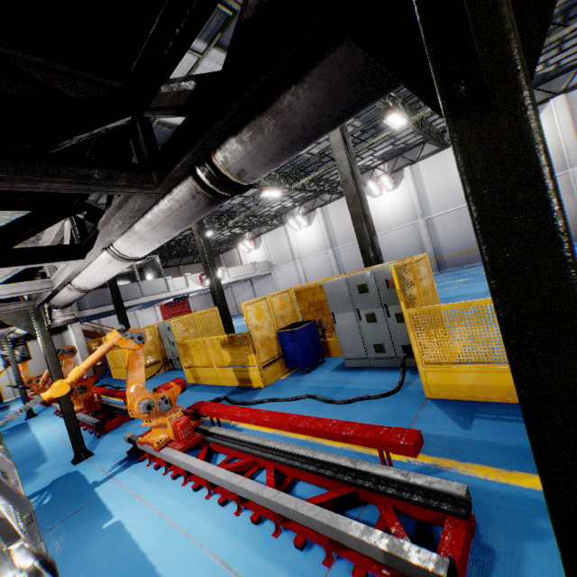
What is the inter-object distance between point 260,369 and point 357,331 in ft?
8.74

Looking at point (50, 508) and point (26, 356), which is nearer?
point (50, 508)

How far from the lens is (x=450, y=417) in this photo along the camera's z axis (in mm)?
4062

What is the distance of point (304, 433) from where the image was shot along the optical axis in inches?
147

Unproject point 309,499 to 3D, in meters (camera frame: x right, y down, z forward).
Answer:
(0.23, 2.26, 3.09)

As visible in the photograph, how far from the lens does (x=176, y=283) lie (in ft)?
77.4

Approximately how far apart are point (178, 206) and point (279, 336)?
19.7 feet

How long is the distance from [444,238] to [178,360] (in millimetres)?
18831

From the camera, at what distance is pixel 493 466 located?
3.05 m

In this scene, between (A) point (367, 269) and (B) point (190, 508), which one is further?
(A) point (367, 269)

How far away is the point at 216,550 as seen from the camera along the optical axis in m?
2.99

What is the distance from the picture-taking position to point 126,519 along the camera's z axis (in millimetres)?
3857

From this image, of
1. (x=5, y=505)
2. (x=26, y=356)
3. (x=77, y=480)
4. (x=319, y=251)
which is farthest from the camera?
(x=319, y=251)

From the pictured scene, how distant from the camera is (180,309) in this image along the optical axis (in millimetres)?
35844

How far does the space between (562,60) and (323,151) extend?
12.2m

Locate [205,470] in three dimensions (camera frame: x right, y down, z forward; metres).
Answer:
(-1.10, 2.39, 3.79)

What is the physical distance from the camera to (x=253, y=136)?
5.45 feet

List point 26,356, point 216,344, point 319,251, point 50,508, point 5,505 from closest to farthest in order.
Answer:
1. point 5,505
2. point 50,508
3. point 216,344
4. point 26,356
5. point 319,251

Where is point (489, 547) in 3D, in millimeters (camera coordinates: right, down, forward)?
(1606, 2065, 2299)

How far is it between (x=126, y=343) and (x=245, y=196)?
17680 millimetres

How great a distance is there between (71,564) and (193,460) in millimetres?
1583

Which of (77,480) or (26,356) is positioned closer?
(77,480)

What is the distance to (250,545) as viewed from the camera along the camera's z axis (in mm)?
2930
